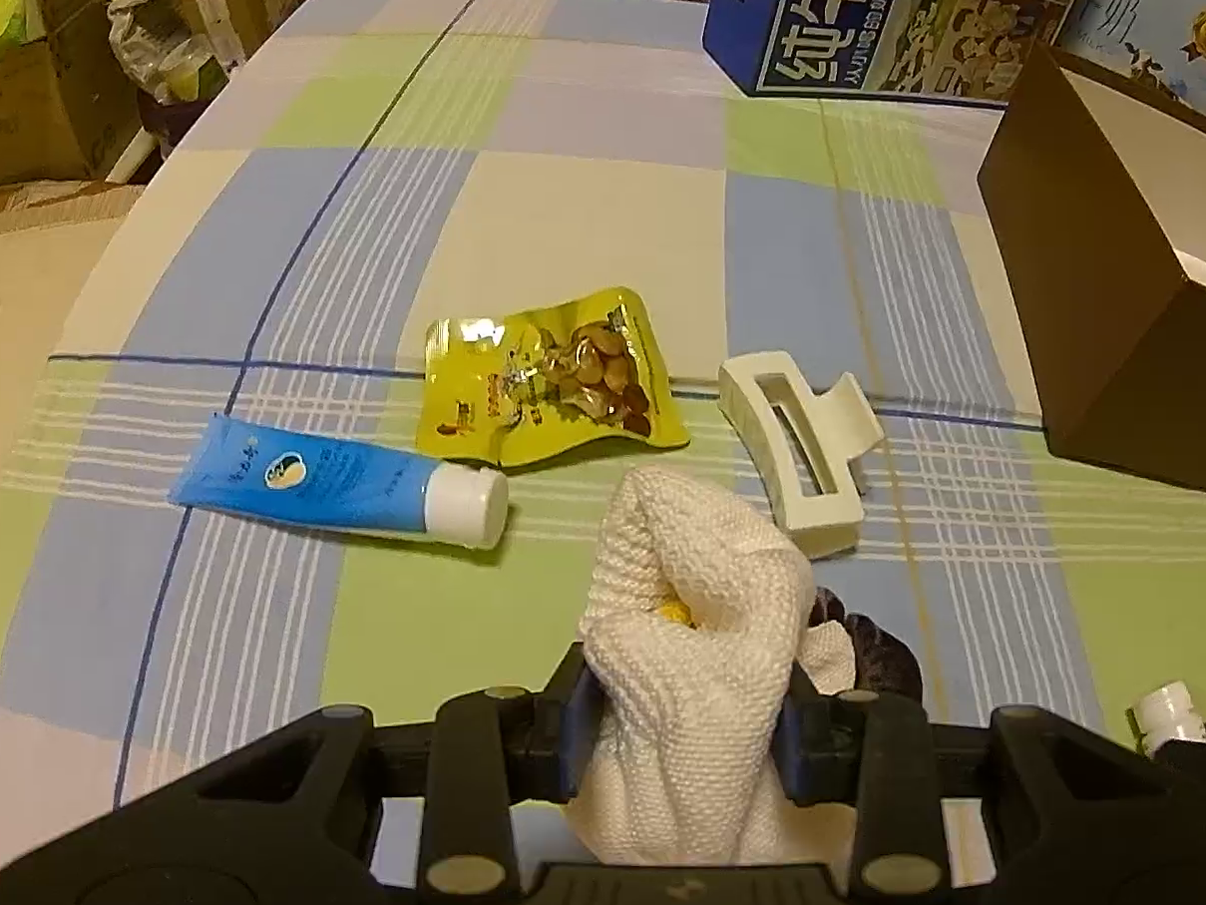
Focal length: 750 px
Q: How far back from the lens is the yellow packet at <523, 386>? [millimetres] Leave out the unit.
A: 296
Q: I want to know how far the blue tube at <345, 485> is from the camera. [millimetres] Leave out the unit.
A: 251
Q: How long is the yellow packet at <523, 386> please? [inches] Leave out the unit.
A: 4.0
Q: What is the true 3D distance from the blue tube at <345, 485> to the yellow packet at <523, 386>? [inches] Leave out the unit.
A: 3.3
